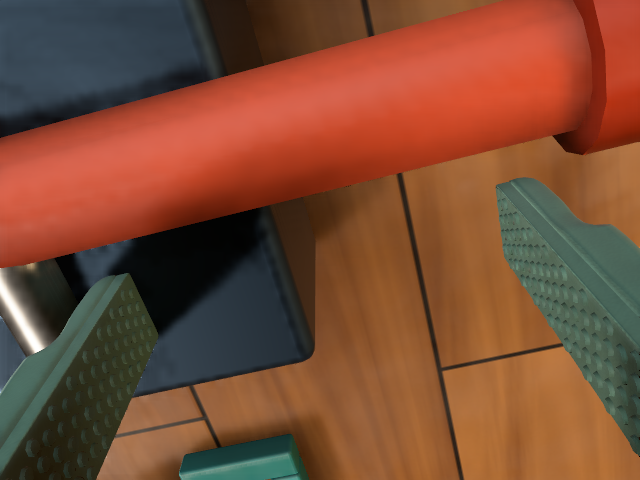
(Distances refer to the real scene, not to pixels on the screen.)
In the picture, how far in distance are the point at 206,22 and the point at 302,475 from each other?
0.762 ft

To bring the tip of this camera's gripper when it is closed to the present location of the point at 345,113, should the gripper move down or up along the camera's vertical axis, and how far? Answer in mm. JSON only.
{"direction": "up", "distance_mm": 33}

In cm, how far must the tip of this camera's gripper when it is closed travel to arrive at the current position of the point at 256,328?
2.7

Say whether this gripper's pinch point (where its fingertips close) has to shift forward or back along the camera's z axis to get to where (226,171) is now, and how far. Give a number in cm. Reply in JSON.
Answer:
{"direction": "back", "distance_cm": 2.9}

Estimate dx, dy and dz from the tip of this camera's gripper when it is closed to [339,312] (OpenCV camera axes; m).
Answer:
(0.010, 0.027, 0.101)

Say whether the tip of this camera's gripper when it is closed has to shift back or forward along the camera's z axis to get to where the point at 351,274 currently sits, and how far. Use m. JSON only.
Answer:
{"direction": "forward", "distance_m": 0.092}

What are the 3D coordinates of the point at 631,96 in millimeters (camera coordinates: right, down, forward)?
(61, -28, 105)

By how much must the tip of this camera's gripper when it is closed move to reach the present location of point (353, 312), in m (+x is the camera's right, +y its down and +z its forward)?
(0.016, 0.027, 0.101)

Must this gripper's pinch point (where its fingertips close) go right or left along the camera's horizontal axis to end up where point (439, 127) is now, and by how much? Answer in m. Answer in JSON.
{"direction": "right", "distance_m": 0.026}

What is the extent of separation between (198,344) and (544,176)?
15.2 centimetres

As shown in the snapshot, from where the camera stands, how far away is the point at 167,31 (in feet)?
0.393

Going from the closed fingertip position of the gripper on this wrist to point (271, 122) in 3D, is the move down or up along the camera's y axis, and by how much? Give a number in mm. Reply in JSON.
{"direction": "up", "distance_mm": 31}

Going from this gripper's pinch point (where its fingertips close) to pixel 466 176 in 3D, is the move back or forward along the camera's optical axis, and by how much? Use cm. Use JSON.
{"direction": "forward", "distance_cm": 7.3}

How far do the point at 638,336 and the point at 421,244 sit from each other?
0.510 ft

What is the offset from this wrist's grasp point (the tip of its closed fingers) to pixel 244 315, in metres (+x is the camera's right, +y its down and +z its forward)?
(-0.020, 0.015, 0.006)

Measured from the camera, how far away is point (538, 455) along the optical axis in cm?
28.7

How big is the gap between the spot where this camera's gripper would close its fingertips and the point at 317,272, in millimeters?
92

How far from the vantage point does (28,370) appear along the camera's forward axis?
111mm

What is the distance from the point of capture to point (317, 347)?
256mm

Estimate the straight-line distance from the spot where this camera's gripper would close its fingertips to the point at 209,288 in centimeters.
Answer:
3.0
